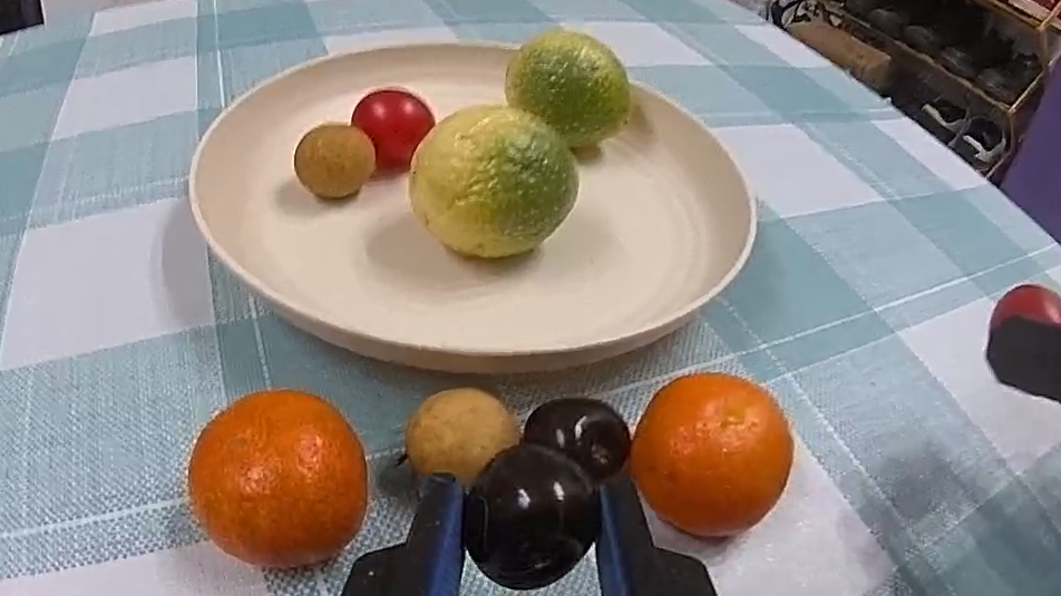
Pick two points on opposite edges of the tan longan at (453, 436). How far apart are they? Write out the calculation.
Real size ~ 3.0 cm
Endpoints: (414, 470), (499, 398)
Size in pixels = sqrt((499 - 414)**2 + (470 - 398)**2) = 111 px
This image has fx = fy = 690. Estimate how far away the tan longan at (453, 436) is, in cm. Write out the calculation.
Depth = focal length * real size / size in pixels = 690 * 3.0 / 111 = 18.6 cm
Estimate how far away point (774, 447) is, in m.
0.174
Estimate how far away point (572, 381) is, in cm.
22.6
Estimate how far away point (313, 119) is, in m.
0.308
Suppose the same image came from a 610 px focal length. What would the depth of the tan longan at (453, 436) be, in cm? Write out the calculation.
Depth = focal length * real size / size in pixels = 610 * 3.0 / 111 = 16.5 cm
